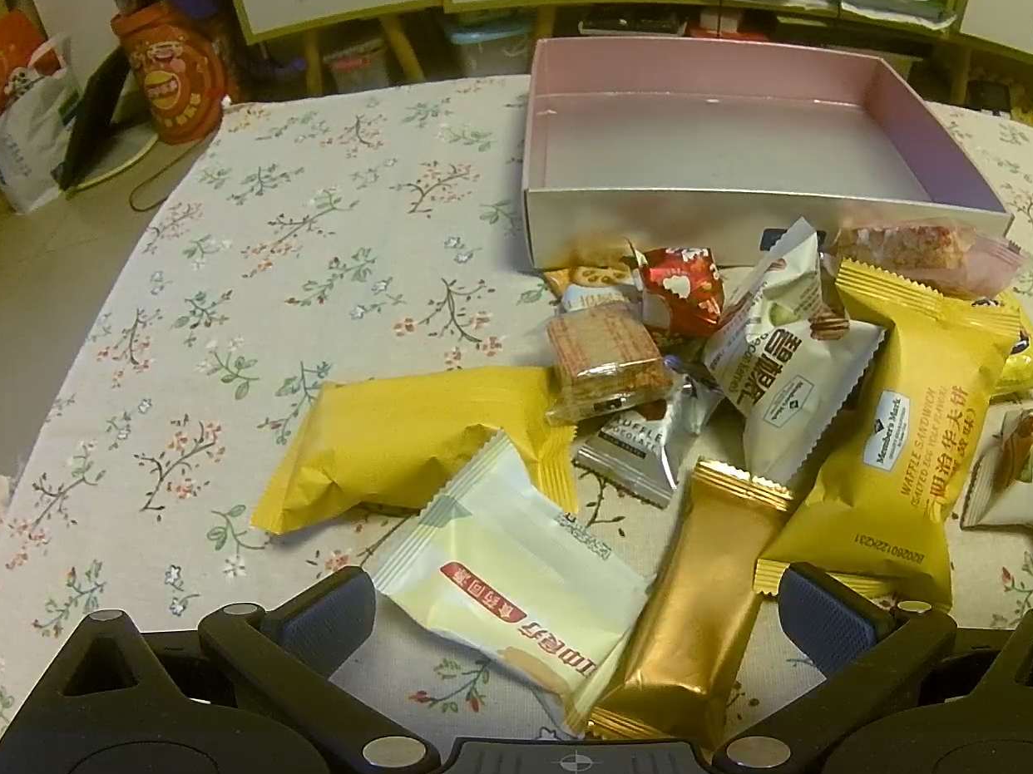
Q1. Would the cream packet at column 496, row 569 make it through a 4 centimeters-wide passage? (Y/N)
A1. N

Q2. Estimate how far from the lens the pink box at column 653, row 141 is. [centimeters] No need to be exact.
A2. It's about 36 centimeters away.

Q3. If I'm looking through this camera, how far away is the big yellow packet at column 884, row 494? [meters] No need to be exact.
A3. Approximately 0.17 meters.

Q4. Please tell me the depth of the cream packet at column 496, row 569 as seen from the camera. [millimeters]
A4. It's roughly 186 millimeters from the lens.

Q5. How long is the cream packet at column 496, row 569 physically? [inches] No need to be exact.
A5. Roughly 3 inches.

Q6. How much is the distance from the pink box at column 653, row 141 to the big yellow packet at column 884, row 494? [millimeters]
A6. Close to 280 millimeters.

